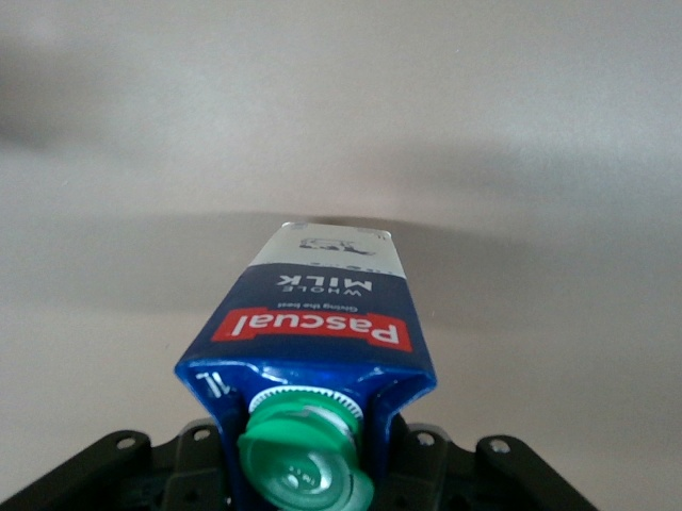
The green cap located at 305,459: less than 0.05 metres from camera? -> No.
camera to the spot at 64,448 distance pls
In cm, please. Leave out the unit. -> 40.9
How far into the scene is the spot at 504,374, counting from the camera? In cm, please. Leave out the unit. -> 38.0
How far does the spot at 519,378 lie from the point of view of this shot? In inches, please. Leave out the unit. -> 15.0
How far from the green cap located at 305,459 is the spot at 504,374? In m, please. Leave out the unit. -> 0.324
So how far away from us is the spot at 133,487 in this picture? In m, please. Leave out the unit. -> 0.103
